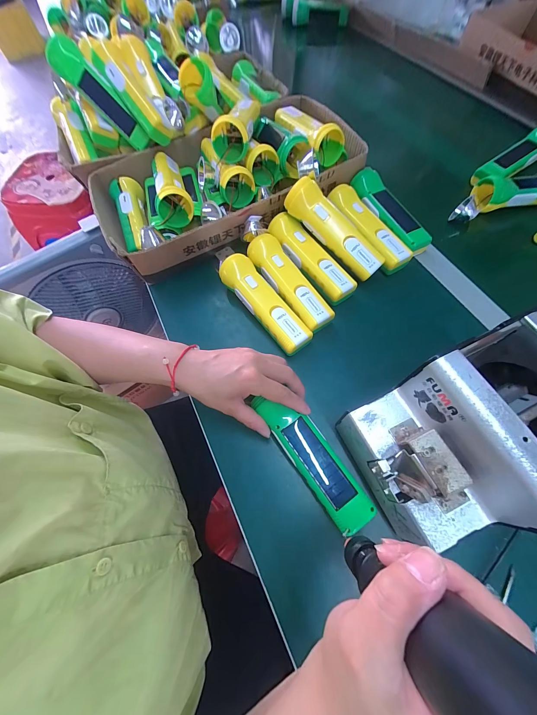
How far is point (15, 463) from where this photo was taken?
0.578 feet

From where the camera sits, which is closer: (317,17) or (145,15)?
(145,15)

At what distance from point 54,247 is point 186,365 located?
0.57m

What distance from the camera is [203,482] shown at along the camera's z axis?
0.50 metres

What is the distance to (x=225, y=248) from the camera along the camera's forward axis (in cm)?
41.6

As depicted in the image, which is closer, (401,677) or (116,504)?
(401,677)

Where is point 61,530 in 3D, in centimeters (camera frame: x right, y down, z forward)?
(-14.0, 11.7, 17.9)

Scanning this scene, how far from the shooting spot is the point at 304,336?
33.7cm

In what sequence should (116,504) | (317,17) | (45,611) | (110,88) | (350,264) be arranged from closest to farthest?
1. (45,611)
2. (116,504)
3. (350,264)
4. (110,88)
5. (317,17)

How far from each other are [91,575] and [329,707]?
163mm

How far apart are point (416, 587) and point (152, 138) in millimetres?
611

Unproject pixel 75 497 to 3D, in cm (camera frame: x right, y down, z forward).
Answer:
(-14.1, 10.2, 19.3)

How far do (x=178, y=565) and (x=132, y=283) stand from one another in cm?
66.1

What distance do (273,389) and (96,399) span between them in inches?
7.64

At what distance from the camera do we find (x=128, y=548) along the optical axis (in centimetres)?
20.8

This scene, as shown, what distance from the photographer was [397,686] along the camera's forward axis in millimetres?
109

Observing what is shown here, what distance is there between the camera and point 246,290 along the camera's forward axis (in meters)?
0.36

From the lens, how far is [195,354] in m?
0.28

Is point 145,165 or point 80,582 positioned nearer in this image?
point 80,582

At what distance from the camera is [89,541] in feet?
0.62

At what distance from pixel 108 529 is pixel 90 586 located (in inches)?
1.30

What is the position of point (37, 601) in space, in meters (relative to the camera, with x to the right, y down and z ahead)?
(-0.137, 0.144, 0.156)

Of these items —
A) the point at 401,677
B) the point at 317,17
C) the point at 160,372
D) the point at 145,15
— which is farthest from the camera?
the point at 317,17
